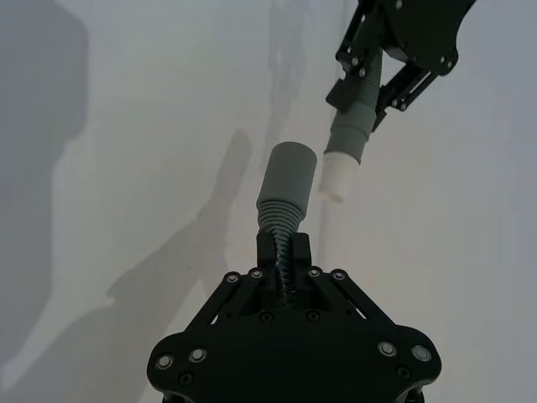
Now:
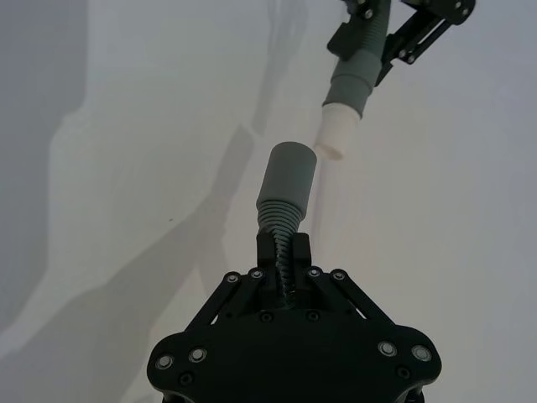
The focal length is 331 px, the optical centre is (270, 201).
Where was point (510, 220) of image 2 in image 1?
[510, 244]
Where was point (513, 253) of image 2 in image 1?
[515, 277]
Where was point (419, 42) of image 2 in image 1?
[410, 91]
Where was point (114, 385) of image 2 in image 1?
out of view
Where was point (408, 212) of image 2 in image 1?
[410, 240]
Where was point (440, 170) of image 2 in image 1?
[438, 198]
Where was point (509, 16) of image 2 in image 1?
[494, 52]
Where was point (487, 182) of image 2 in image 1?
[484, 208]
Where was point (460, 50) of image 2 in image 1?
[450, 84]
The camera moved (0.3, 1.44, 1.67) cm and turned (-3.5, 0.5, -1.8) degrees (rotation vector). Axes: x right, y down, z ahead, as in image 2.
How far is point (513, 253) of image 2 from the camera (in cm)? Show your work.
Match in image 1: (515, 277)
Lens distortion: small
With the camera's turn undone = (515, 277) rotated by (3.5, -0.5, 1.8) degrees = (505, 263)
Shift in y = 263 - 253 = 10 px
Pixels from centre = 263 - 201 = 62 px
Depth = (focal length * move down - pixels from centre * move ahead) / shift = (331 * 1.44 - 62 * 1.67) / 10 = (476.64 - 103.54) / 10 = 373.1 / 10 = 37.3 cm
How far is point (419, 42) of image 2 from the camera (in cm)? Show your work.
Match in image 1: (410, 91)
Lens distortion: small
With the camera's turn undone = (410, 91) rotated by (3.5, -0.5, 1.8) degrees = (413, 73)
Shift in y = 73 - 42 = 31 px
Pixels from centre = 73 - 201 = -128 px
Depth = (focal length * move down - pixels from centre * move ahead) / shift = (331 * 1.44 - (-128) * 1.67) / 31 = (476.64 - (-213.76)) / 31 = 690.4 / 31 = 22.3 cm
